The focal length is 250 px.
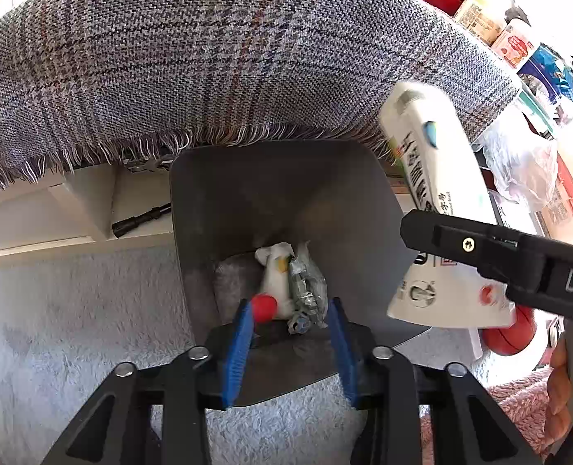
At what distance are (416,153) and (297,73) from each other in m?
0.09

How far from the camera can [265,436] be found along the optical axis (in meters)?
0.29

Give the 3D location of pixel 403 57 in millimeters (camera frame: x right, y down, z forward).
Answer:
(81, -125, 133)

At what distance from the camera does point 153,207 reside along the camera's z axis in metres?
0.34

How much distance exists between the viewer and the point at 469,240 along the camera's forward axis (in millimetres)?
74

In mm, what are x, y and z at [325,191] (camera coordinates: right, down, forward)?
(31, -34, 204)

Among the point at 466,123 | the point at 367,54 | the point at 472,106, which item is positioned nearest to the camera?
the point at 367,54

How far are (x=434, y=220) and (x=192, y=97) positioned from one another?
0.16 metres

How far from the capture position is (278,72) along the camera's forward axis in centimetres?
14.0

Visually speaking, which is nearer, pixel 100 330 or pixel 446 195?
pixel 446 195

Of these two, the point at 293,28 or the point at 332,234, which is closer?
the point at 293,28

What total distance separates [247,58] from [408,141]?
107 millimetres

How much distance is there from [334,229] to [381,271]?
1.97 inches

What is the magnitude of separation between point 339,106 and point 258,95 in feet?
0.21

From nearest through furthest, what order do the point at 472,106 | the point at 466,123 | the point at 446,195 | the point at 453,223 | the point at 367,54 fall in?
the point at 453,223
the point at 446,195
the point at 367,54
the point at 472,106
the point at 466,123

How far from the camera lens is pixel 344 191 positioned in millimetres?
209

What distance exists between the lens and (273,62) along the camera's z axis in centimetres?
13.1

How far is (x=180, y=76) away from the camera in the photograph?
12.3 cm

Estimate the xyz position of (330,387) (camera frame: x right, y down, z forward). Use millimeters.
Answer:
(69, 247, 346)

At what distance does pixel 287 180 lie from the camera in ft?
0.65

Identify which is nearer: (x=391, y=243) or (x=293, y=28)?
(x=293, y=28)

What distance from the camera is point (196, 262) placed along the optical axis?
0.510 feet

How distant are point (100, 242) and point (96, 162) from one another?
0.20 metres
